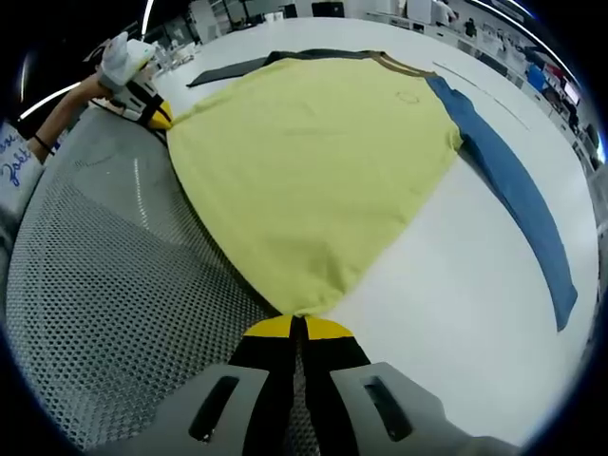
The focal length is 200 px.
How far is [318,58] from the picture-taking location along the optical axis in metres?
0.291

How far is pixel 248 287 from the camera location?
0.142 meters

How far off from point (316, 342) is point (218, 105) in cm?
33.3

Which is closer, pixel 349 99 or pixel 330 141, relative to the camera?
pixel 330 141

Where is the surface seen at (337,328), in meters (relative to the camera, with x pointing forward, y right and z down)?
(0.091, 0.019, 0.050)

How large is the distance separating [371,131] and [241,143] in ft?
0.455

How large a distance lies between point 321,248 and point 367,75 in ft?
0.962

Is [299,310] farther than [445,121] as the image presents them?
No

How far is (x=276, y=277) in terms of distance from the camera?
0.134m

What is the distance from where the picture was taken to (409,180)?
0.149 meters

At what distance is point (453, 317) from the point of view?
0.332 ft

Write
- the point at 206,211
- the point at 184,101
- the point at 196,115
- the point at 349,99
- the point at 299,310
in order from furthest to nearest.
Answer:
the point at 184,101
the point at 196,115
the point at 349,99
the point at 206,211
the point at 299,310

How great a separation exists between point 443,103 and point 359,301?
29.4cm

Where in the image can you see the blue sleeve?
[517,189]

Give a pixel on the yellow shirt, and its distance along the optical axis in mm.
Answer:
(313, 161), 172 mm

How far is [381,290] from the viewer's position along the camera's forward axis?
0.398ft

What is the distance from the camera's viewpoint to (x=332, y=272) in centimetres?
12.9

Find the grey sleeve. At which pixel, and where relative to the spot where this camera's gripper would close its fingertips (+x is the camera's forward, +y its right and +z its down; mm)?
(228, 67), offset (232, -191, -458)

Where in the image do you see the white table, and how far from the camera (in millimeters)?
(456, 285), 110 millimeters

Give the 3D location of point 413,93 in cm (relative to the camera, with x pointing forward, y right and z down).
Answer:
(20.7, 16.4, -19.5)

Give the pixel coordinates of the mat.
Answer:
[104, 303]

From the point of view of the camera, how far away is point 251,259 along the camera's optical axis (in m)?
0.143
